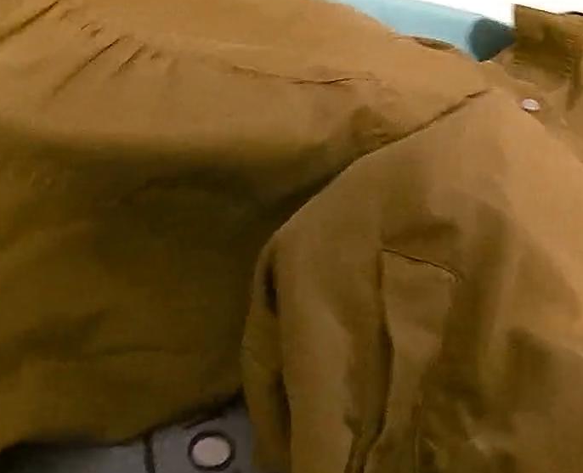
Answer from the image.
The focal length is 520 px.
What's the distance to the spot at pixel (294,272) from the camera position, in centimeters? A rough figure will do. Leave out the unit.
14

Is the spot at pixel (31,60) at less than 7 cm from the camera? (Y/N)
N

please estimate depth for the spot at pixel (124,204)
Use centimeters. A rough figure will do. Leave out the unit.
16

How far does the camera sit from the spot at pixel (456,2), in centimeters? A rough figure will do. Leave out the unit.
42

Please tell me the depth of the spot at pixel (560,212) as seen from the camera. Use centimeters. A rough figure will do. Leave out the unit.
17

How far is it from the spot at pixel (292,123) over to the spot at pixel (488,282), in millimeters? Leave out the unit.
83

